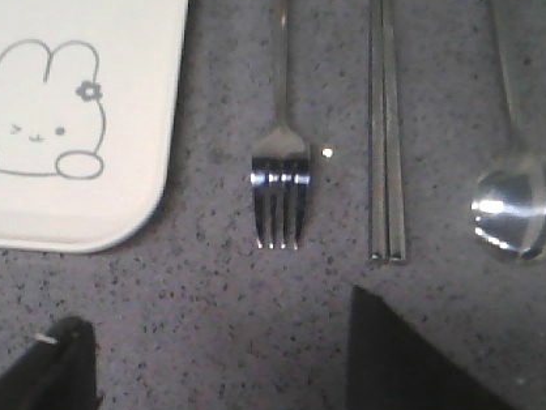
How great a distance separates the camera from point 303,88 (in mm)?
290

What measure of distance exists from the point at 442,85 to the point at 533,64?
4.3cm

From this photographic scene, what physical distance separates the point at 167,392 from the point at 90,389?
0.14 m

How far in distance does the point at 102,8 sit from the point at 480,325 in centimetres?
21.6

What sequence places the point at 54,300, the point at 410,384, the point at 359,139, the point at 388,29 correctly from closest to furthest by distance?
the point at 410,384 → the point at 54,300 → the point at 359,139 → the point at 388,29

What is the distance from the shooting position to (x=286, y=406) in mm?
239

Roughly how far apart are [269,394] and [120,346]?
59 millimetres

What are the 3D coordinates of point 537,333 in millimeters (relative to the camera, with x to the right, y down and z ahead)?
(98, 48, 254)

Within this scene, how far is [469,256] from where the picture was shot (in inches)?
10.40

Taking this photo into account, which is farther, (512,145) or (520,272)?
(512,145)

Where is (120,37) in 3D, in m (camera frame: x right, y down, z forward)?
(-0.071, -0.078, 0.294)

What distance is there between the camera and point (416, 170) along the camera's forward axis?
277 mm

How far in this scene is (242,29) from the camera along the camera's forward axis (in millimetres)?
301

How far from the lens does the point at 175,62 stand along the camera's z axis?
28.0 cm

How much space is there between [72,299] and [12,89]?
103 millimetres

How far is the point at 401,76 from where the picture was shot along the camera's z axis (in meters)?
0.29

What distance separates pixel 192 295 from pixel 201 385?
3.4 centimetres

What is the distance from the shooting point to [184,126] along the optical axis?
0.28m

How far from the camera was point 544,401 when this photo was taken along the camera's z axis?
24.5cm

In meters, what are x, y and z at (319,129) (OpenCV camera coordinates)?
(0.020, -0.033, 0.282)

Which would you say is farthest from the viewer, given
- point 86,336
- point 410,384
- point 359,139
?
point 359,139

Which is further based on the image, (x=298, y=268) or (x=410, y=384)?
(x=298, y=268)

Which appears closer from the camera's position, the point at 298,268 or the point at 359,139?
the point at 298,268
